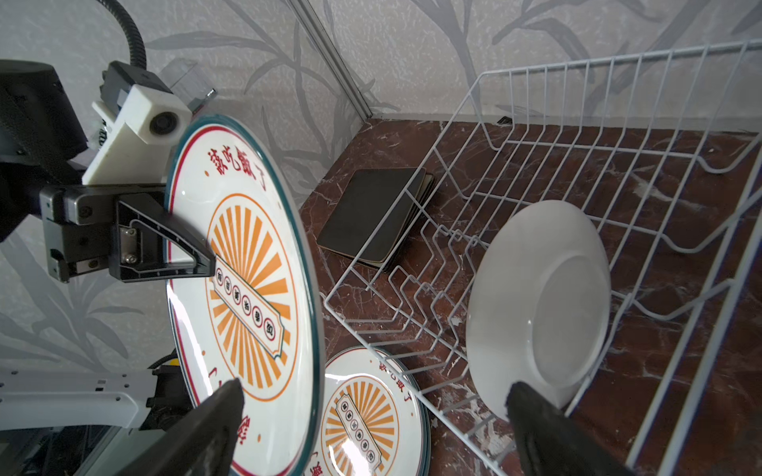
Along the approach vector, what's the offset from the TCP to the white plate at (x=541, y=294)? about 10.9 cm
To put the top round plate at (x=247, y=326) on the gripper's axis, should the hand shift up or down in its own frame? down
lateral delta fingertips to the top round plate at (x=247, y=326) left: 7.7 cm
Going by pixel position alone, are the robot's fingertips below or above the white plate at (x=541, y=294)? below
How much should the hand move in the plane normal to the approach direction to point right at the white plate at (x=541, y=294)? right: 13.7 cm; down: 4.5 cm
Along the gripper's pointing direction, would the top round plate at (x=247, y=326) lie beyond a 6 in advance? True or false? false
